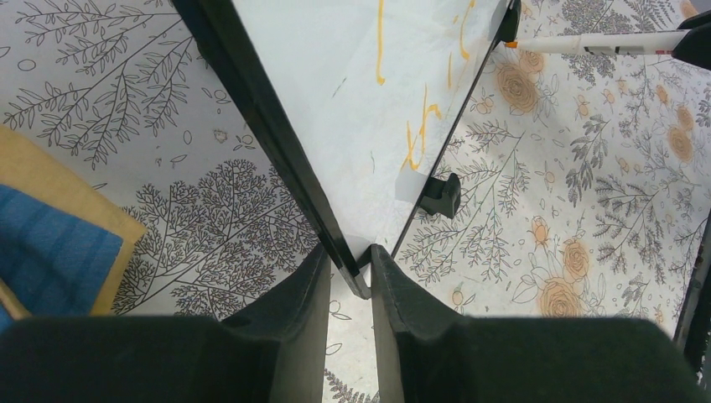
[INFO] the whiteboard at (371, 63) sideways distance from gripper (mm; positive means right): 6
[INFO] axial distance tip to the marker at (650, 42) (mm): 83
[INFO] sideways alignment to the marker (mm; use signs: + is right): 138
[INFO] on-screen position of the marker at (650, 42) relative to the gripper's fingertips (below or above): above
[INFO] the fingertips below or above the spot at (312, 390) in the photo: above
